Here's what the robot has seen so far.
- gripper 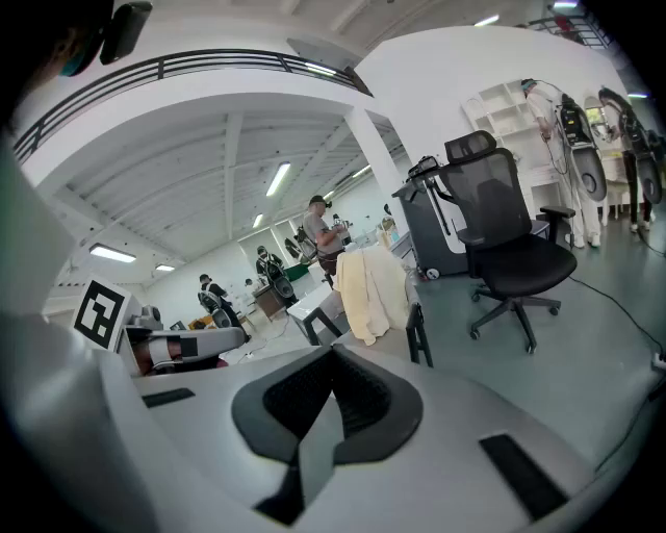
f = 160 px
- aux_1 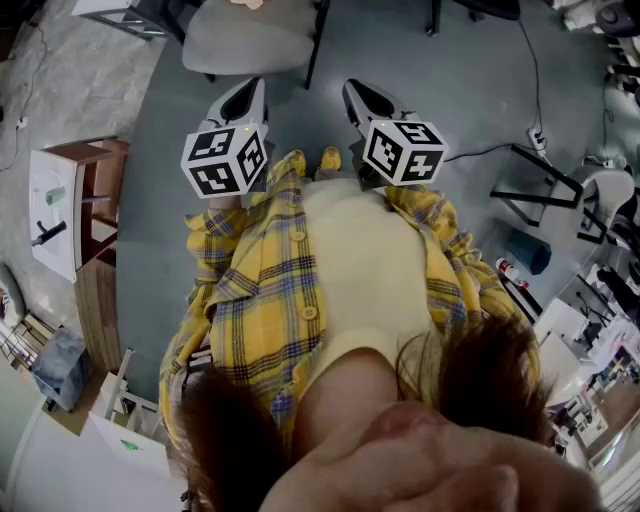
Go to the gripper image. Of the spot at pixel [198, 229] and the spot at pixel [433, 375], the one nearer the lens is the spot at pixel [433, 375].
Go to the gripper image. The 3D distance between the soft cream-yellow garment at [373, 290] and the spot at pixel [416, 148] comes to 269 centimeters.
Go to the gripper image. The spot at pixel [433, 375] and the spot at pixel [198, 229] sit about 475 centimeters from each other.
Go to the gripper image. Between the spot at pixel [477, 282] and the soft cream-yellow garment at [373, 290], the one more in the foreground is the soft cream-yellow garment at [373, 290].
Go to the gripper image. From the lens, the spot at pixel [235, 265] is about 479 centimeters away.
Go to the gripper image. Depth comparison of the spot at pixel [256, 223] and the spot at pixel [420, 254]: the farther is the spot at pixel [256, 223].
